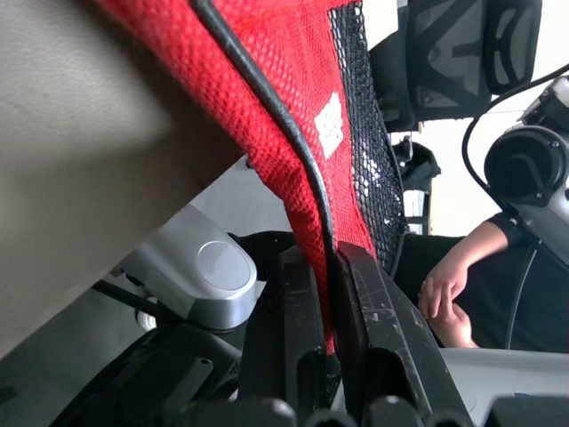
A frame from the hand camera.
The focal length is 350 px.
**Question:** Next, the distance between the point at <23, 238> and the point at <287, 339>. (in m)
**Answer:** 0.057 m

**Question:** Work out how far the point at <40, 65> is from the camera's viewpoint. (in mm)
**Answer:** 69 mm

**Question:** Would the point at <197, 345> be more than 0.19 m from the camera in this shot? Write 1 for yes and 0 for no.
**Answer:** 1

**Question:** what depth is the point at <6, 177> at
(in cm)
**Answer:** 6.7 cm

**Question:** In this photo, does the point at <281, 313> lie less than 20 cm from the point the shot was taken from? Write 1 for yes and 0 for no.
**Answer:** 1

